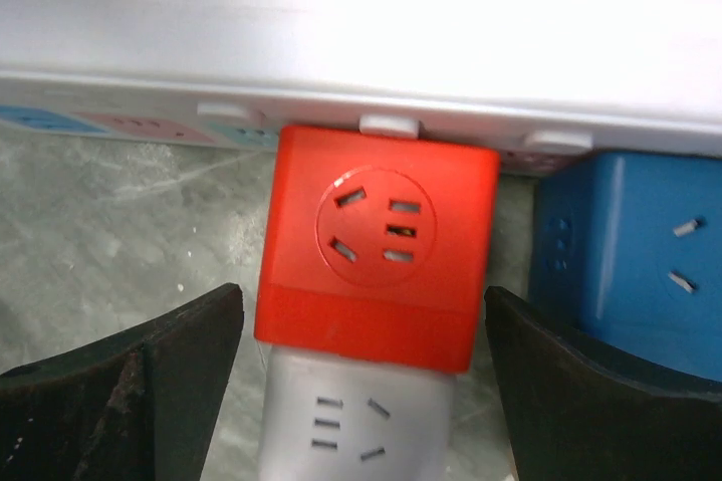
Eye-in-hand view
If a strip of tape covers one side edge of the picture far enough to hide the strip near x=367, y=59 but not the blue cube plug near x=677, y=262, which edge is it on: right or left?
a) left
b) right
=> a
If we want the white cube near x=346, y=422 and the blue cube plug near x=677, y=262 less likely to touch, which way should the blue cube plug near x=677, y=262 be nudged sideways in the picture, left or right?
a) right
b) left
=> a
